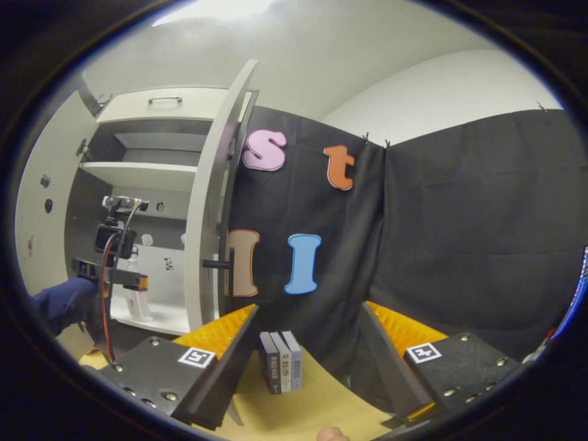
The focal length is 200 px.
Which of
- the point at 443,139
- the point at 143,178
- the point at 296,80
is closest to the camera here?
the point at 143,178

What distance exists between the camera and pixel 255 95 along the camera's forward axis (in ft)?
1.65

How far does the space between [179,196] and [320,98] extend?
6.477ft

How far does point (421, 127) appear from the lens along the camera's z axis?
921 millimetres

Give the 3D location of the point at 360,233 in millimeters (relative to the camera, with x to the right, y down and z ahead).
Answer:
(314, 70, 884)

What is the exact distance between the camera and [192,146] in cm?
60.4

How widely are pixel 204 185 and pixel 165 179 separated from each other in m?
0.44

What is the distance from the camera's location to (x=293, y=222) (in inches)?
33.37

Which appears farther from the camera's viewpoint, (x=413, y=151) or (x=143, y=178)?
(x=413, y=151)

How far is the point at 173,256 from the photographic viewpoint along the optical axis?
0.61m

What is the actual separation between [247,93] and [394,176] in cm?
84.2

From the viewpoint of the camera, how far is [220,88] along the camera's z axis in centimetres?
45.6

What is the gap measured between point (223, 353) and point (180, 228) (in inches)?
26.80

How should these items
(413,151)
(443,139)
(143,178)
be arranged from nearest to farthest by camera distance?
(143,178), (443,139), (413,151)

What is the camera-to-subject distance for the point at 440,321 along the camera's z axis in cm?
52.8

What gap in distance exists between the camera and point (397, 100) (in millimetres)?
1126

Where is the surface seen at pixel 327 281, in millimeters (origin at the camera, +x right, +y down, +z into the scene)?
(156, 323, 861)

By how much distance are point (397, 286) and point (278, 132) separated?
1005 mm

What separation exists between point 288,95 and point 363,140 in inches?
53.06

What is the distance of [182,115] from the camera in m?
0.41

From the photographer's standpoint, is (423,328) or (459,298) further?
(459,298)

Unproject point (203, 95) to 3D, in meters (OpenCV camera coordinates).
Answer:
(-0.286, -0.433, 0.436)

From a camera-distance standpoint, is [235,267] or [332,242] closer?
[235,267]
